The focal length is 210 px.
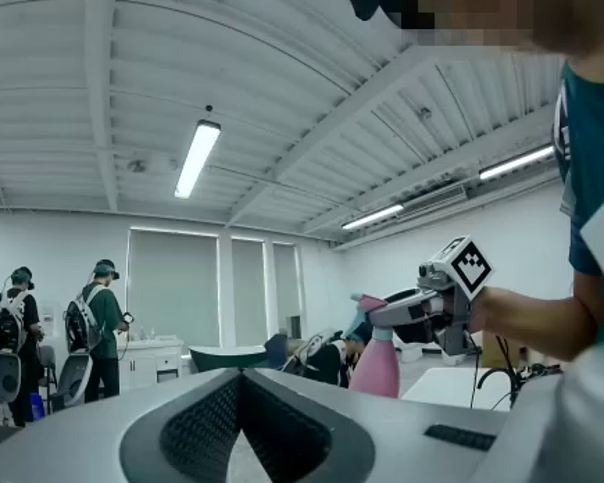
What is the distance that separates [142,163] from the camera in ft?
5.216

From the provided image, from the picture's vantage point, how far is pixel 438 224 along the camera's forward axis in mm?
4529

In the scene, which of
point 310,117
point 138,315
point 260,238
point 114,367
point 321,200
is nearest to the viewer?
point 114,367

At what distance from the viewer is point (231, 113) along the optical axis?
5.904 feet

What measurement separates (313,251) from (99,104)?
4.930 m

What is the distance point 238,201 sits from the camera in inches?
139.80

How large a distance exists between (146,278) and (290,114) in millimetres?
3233

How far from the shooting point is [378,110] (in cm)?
210.1

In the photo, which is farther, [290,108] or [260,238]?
[260,238]

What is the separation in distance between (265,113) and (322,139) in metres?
0.633

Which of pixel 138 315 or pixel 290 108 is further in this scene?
pixel 138 315

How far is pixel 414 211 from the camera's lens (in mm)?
4432

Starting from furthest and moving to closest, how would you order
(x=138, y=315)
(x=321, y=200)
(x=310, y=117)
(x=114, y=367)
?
(x=321, y=200)
(x=138, y=315)
(x=310, y=117)
(x=114, y=367)

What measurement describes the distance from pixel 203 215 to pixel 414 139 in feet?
11.329

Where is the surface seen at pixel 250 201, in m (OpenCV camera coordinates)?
(-0.787, -0.636, 3.218)

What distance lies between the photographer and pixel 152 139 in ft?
5.801

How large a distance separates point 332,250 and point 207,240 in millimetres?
3366

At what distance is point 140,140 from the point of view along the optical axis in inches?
67.97

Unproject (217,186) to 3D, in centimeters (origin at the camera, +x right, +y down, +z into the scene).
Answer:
(-124.8, -86.3, 297.4)

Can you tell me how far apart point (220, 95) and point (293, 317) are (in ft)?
14.271

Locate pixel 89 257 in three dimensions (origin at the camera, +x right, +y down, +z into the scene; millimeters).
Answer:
(-3278, 167, 2220)

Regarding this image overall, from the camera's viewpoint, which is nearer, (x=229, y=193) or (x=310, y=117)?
(x=310, y=117)

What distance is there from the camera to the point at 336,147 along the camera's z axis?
8.645 feet
